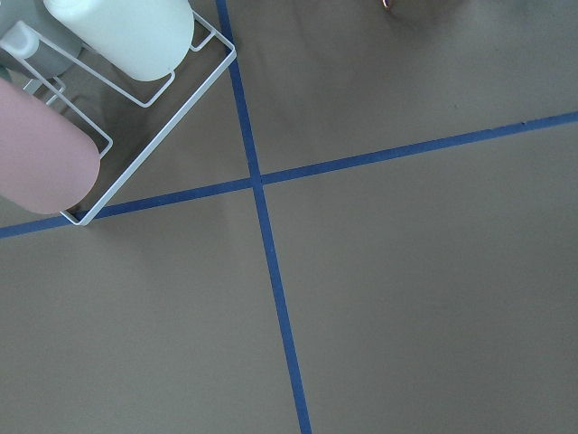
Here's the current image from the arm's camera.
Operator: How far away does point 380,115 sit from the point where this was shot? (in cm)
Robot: 41.4 centimeters.
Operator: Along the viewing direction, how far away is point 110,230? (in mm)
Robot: 409 millimeters.
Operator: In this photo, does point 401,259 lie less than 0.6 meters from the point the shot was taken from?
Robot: Yep.
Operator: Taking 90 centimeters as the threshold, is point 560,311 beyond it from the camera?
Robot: Nope.
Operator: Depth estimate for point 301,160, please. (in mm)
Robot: 412 millimeters.
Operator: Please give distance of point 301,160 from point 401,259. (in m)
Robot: 0.136 meters.
